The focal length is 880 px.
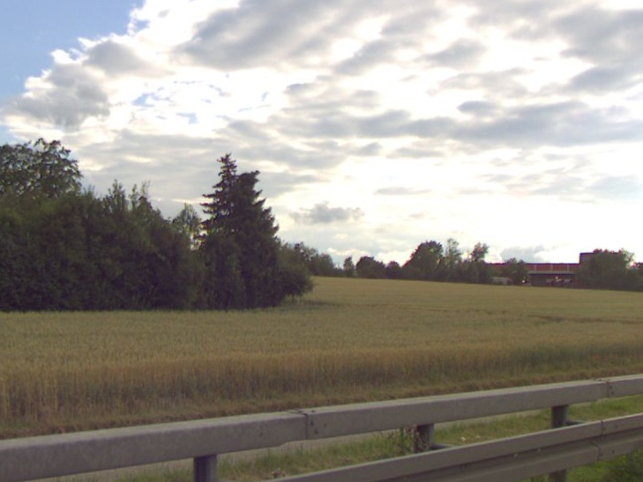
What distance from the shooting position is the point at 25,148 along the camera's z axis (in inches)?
2370

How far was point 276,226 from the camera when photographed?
56245mm

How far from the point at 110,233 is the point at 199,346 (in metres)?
25.2

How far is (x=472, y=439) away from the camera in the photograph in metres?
15.8

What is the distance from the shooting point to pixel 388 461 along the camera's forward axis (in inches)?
549

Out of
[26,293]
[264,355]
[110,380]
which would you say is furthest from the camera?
[26,293]

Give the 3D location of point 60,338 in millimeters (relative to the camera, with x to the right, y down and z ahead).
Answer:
(-6586, 2358, 21376)

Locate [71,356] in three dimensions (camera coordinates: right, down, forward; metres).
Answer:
(-4.97, 2.21, 16.85)

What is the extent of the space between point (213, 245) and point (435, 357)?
28174 mm

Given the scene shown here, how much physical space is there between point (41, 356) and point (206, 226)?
3954cm

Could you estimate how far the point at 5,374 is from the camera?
1436 cm

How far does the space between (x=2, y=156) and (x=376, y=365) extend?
45658mm

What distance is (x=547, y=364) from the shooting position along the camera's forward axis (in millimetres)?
27891

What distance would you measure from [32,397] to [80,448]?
1.92m

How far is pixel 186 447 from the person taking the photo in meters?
13.7

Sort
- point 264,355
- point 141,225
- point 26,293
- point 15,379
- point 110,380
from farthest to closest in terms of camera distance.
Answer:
point 141,225, point 26,293, point 264,355, point 110,380, point 15,379

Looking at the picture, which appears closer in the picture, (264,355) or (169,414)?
(169,414)

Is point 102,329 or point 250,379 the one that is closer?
point 250,379

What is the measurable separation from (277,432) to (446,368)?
9.67m

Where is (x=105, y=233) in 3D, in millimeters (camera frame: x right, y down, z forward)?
(-11081, -462, 43998)

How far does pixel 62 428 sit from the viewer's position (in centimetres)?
1363

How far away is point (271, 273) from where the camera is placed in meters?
53.3

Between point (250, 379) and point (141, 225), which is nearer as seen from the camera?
point (250, 379)
